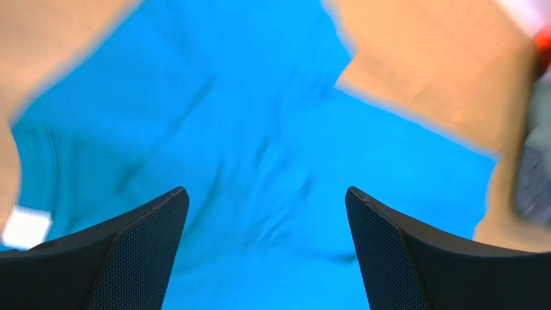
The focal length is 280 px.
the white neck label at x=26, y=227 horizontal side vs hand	left
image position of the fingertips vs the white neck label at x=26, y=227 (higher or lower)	higher
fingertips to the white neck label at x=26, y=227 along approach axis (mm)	19
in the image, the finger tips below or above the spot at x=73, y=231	above
